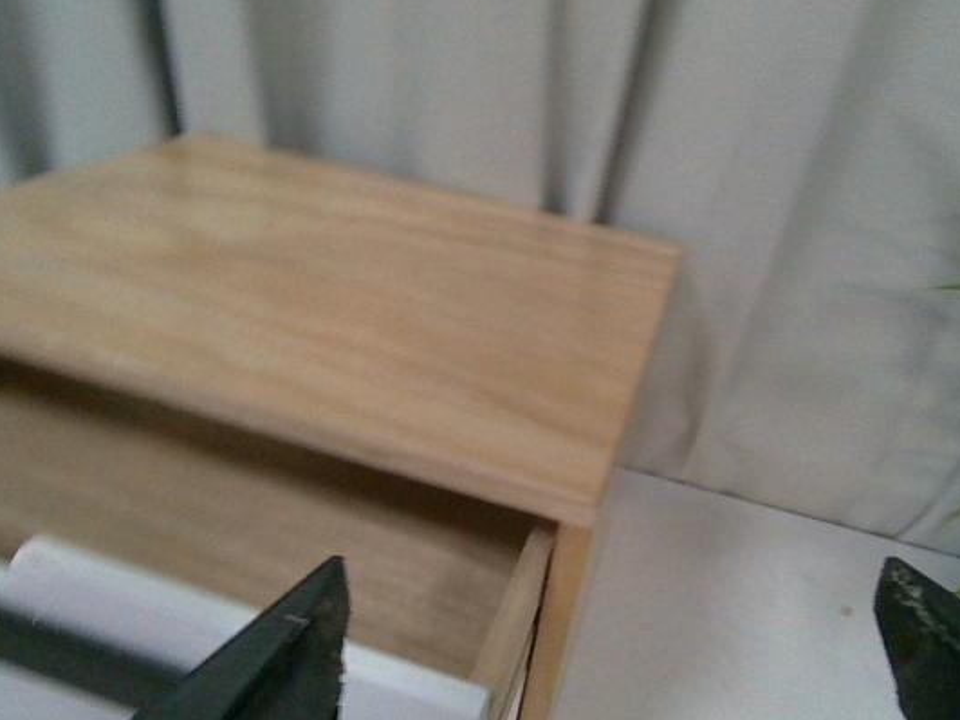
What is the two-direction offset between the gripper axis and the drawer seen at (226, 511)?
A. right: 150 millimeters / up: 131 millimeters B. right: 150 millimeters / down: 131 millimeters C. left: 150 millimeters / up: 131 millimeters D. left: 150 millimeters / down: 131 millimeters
D
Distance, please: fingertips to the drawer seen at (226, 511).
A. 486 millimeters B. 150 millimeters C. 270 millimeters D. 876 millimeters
C
